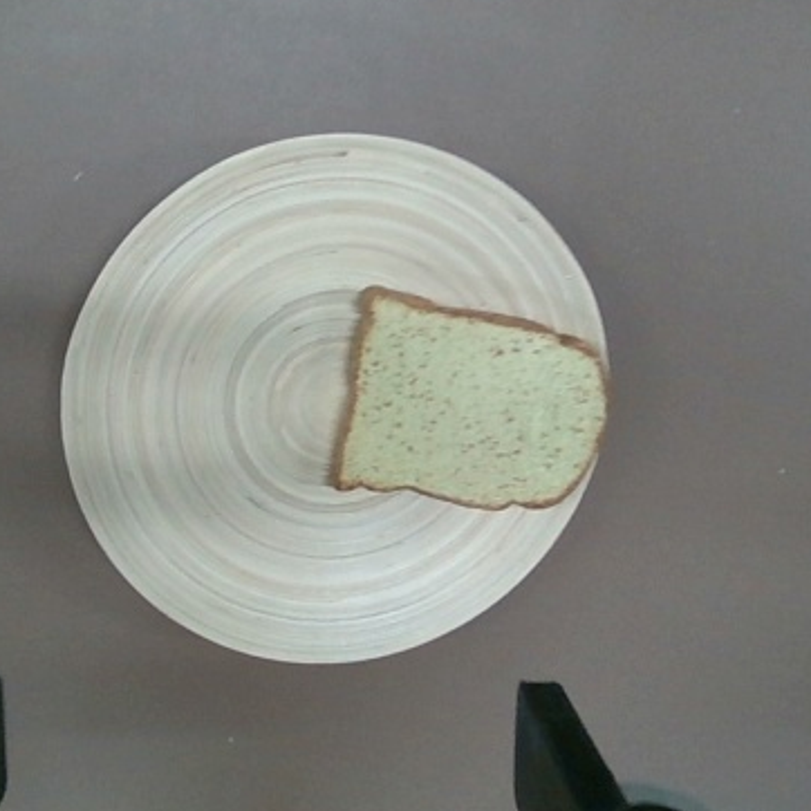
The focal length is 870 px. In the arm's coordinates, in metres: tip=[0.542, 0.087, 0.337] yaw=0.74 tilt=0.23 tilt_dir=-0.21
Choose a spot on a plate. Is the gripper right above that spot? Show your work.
Plate: at (209, 350)
Spot straight below the gripper: (218, 328)
Gap right in the picture ≈ -0.006 m
Gap up in the picture ≈ -0.012 m
Picture right, in the arm's axes = (cos(yaw), sin(yaw)) = (cos(0.74), sin(0.74)) = (0.738, 0.674)
Picture up, in the arm's axes = (-sin(yaw), cos(yaw)) = (-0.674, 0.738)
Move = gap right * picture right + gap up * picture up = -0.006 * (0.738, 0.674) + (-0.012) * (-0.674, 0.738) = (0.004, -0.013) m
Target = tip + move = (0.542, 0.087) + (0.004, -0.013) = (0.546, 0.074) m
Distance to move = sqrt(0.004^2 + (-0.013)^2) = 0.014 m
Lined up (within 0.02 m)? 0.014 < 0.02, so yes
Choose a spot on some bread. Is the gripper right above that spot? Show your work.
Bread: at (473, 406)
Spot straight below the gripper: (218, 328)
Gap right in the picture ≈ 0.136 m
Gap up in the picture ≈ -0.046 m
Picture right, in the arm's axes = (cos(yaw), sin(yaw)) = (cos(0.74), sin(0.74)) = (0.738, 0.674)
Picture up, in the arm's axes = (-sin(yaw), cos(yaw)) = (-0.674, 0.738)
Move = gap right * picture right + gap up * picture up = 0.136 * (0.738, 0.674) + (-0.046) * (-0.674, 0.738) = (0.131, 0.058) m
Target = tip + move = (0.542, 0.087) + (0.131, 0.058) = (0.673, 0.145) m
Distance to move = sqrt(0.131^2 + 0.058^2) = 0.143 m
Lined up (within 0.02 m)? 0.143 >= 0.02, so no
